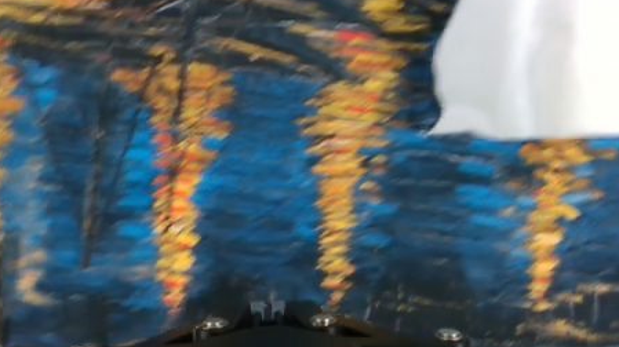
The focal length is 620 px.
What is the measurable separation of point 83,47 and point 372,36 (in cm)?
19.4

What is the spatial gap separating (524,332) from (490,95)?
18.1cm

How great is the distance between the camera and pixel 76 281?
42.8cm

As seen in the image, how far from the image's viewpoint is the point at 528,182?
0.433 m

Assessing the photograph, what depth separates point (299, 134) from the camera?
1.382ft

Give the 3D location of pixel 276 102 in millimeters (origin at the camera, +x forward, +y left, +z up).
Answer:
(420, 22, 48)

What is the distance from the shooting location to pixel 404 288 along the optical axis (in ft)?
1.442

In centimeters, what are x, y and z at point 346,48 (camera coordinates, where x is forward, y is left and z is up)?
(41.6, -2.5, 8.4)

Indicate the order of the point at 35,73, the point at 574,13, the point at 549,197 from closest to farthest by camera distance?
the point at 574,13 → the point at 35,73 → the point at 549,197

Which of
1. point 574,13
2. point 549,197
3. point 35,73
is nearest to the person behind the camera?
point 574,13

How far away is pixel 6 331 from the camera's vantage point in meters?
0.430

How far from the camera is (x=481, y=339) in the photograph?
447mm

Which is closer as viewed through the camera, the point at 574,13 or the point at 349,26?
the point at 574,13

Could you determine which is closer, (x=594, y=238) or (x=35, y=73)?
(x=35, y=73)

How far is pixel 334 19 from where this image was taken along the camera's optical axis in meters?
0.414

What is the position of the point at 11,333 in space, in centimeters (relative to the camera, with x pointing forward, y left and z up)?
(43.1, 20.9, -11.3)

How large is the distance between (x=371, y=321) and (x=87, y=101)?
24.7 centimetres

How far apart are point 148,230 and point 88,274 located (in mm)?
52

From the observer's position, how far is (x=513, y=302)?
0.444 meters

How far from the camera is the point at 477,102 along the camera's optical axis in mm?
374

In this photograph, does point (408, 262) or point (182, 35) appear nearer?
point (182, 35)

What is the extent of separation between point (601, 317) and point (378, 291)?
0.508ft

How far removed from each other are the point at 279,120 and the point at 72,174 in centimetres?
14.6
